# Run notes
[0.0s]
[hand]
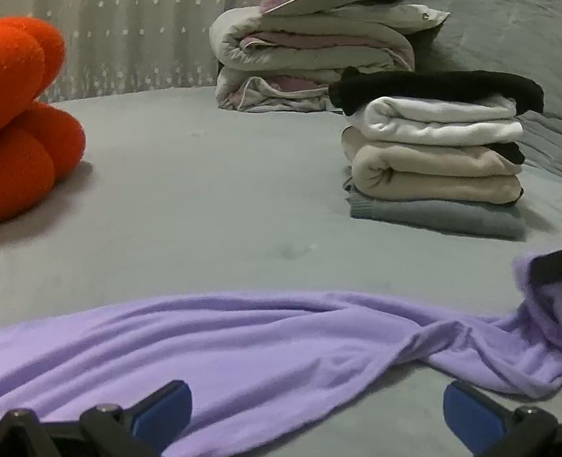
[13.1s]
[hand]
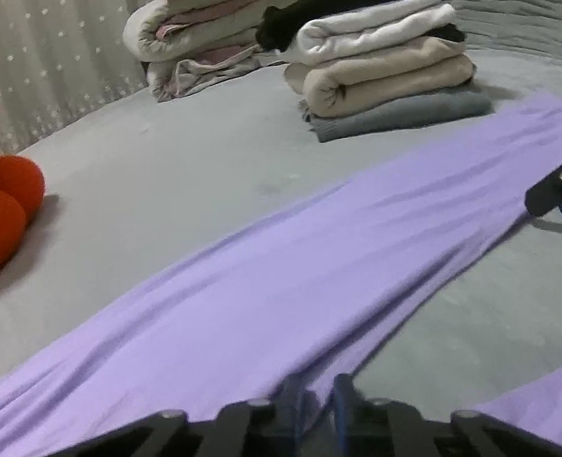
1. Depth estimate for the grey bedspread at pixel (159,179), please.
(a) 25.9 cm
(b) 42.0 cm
(b) 42.0 cm
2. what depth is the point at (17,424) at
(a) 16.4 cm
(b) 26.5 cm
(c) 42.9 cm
(a) 16.4 cm
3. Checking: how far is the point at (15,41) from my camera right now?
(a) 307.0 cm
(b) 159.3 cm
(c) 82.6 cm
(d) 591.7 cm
(b) 159.3 cm
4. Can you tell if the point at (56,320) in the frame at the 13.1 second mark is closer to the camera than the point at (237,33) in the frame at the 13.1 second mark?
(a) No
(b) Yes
(b) Yes
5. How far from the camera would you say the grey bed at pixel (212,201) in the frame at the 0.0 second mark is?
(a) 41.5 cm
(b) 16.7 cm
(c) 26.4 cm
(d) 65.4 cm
(a) 41.5 cm
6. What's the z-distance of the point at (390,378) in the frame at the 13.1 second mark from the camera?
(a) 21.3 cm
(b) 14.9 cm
(b) 14.9 cm
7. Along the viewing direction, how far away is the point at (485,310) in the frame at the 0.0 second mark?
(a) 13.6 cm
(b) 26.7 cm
(b) 26.7 cm
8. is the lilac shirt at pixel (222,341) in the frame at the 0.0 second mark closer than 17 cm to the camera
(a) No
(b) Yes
(a) No
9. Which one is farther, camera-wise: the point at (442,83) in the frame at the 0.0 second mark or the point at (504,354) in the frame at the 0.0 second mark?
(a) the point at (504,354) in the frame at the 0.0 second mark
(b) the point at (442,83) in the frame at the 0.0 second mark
(b) the point at (442,83) in the frame at the 0.0 second mark
